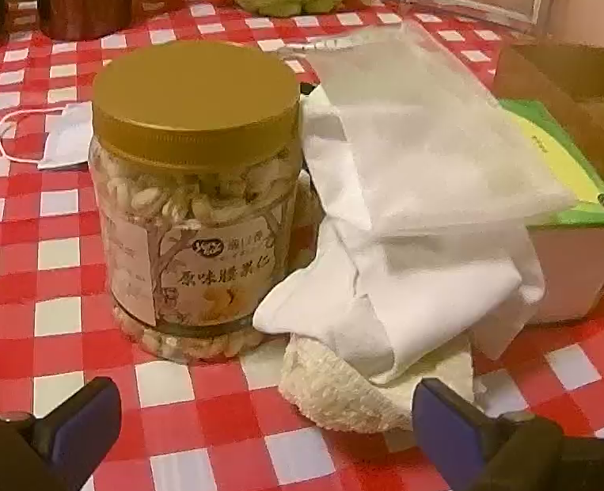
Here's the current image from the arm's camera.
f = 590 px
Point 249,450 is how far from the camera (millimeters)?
From where the picture was taken, point 249,450 is about 261 mm away.

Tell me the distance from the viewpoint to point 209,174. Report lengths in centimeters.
From the viewpoint of this photo, point 209,174 is 23.2 cm away.

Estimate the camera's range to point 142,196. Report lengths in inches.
Along the camera's viewing axis, point 142,196 is 9.3 in out.

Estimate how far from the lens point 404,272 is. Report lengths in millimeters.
From the lens, point 404,272 is about 240 mm away.

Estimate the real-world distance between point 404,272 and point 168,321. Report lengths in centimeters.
A string stretched from point 404,272 to point 168,321 would measure 11.7 cm.

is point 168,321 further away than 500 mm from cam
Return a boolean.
False

